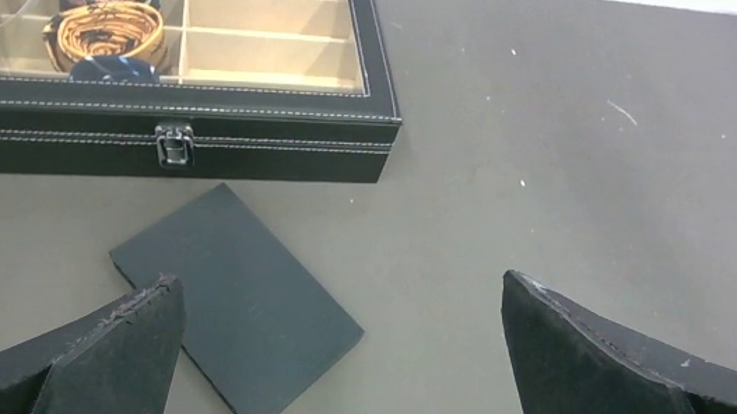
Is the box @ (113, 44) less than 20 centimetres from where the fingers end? No
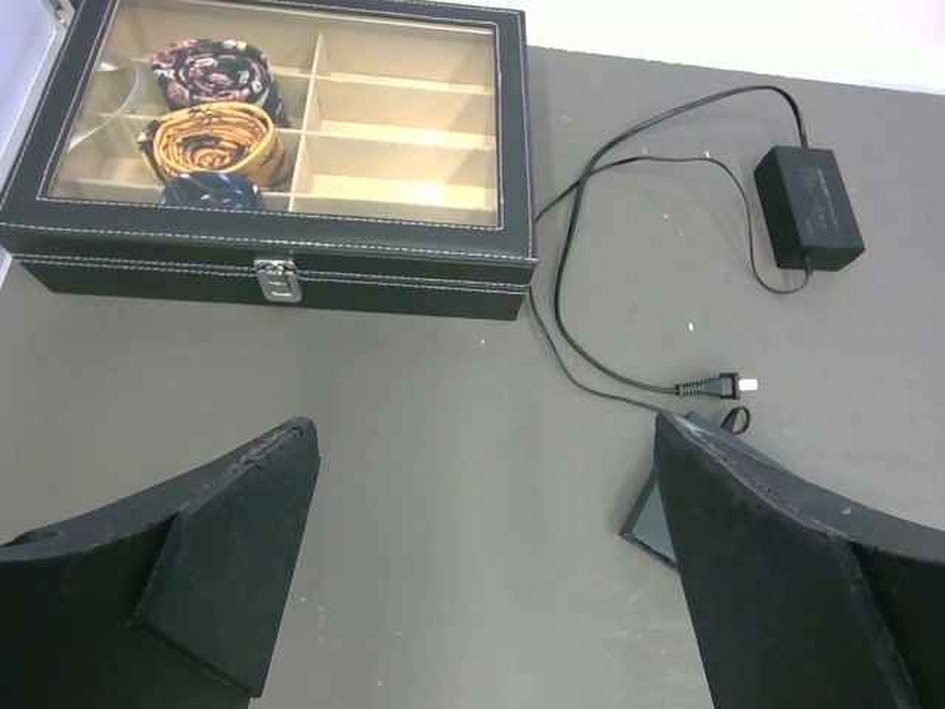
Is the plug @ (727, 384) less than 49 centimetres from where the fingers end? Yes
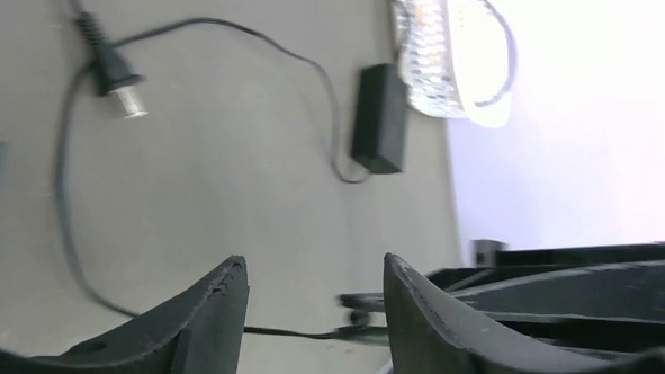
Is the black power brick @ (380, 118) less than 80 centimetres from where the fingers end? Yes
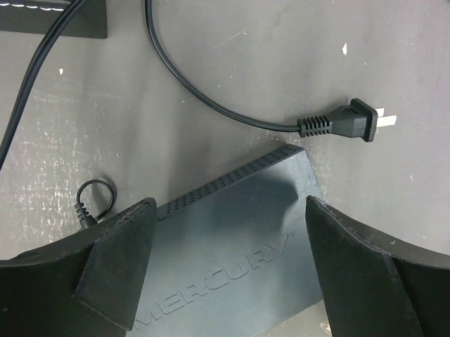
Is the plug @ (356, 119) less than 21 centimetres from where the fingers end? Yes
